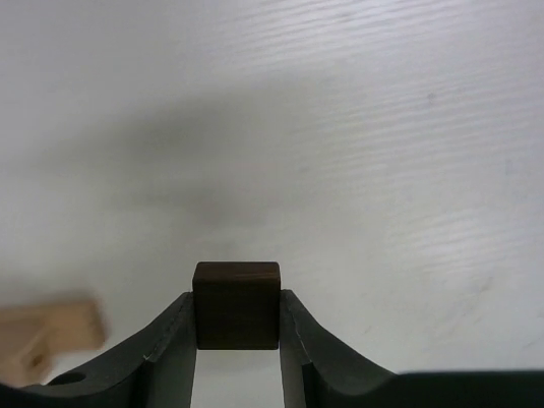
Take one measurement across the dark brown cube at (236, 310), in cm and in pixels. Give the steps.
True size ≈ 3.2 cm
Edges: (236, 263), (236, 349)
Apparent size = 349 - 263 = 86 px
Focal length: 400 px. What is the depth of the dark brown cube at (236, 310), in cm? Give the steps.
Distance from the camera = focal length * true size / apparent size = 400 * 3.2 / 86 = 14.9 cm
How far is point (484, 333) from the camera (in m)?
0.210
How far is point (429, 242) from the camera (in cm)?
19.2
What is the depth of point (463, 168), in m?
0.177
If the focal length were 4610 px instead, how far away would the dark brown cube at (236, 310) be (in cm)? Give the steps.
Distance from the camera = focal length * true size / apparent size = 4610 * 3.2 / 86 = 171.5 cm
